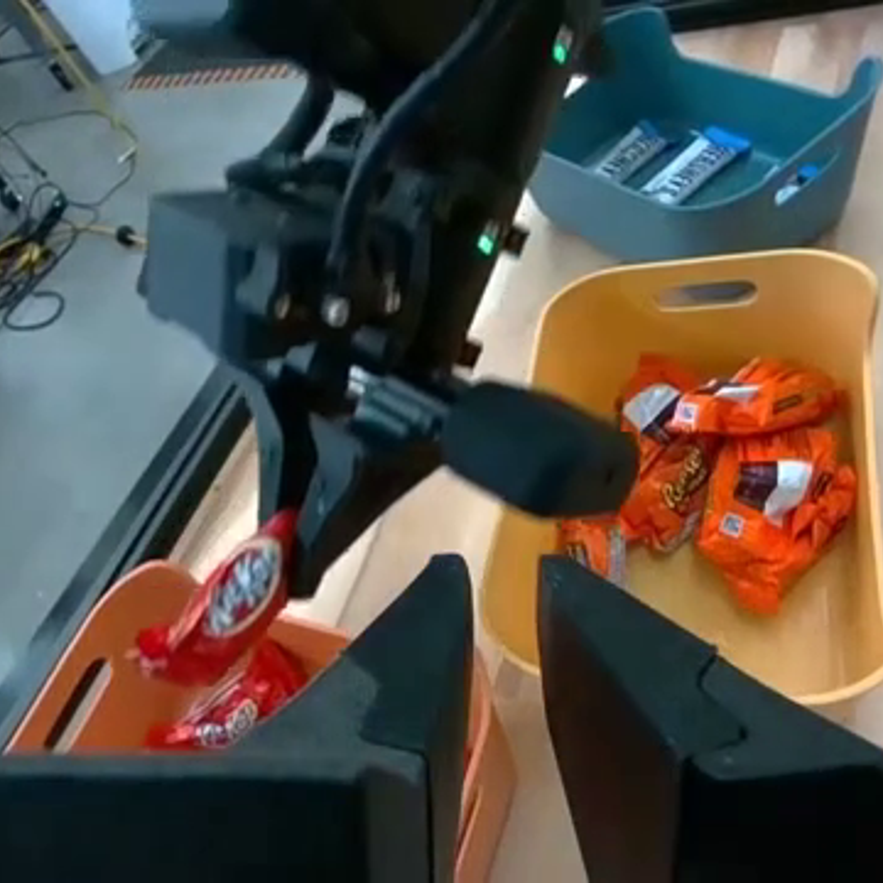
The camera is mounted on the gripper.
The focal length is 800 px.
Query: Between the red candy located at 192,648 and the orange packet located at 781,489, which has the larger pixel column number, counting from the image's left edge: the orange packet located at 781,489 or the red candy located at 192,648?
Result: The orange packet.
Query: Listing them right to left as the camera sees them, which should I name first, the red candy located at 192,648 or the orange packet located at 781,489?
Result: The orange packet.
